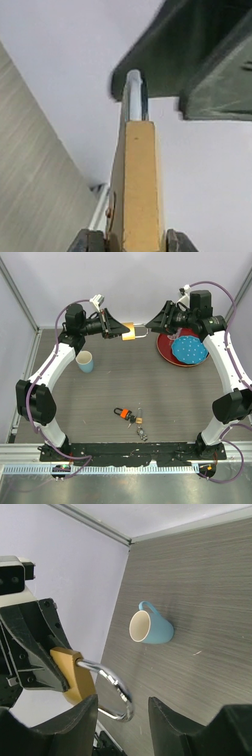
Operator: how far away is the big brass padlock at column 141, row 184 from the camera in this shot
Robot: approximately 0.123 m
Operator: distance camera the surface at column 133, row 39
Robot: approximately 0.768 m
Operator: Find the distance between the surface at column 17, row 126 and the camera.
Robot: approximately 0.729 m
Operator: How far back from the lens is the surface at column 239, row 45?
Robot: approximately 0.208 m
